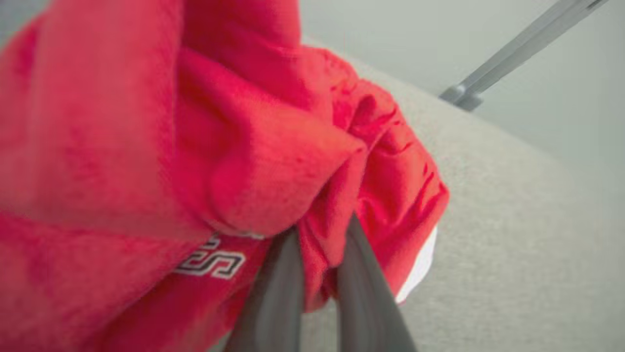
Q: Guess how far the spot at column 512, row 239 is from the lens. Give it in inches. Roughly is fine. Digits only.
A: 8
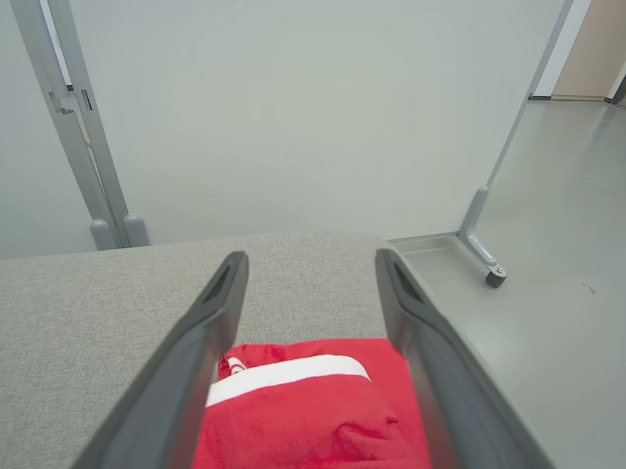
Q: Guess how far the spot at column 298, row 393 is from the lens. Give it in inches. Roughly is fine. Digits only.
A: 8
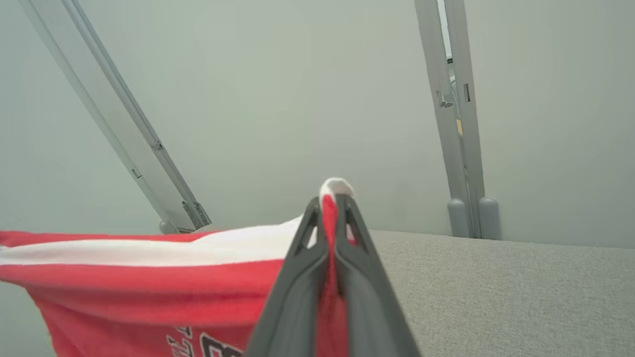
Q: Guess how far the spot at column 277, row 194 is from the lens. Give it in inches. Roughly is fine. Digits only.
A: 40
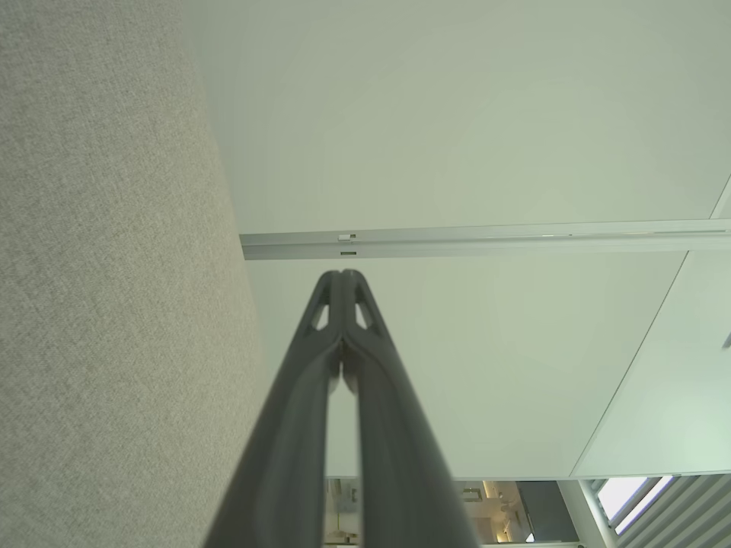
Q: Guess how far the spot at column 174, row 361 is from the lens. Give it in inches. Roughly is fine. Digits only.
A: 10
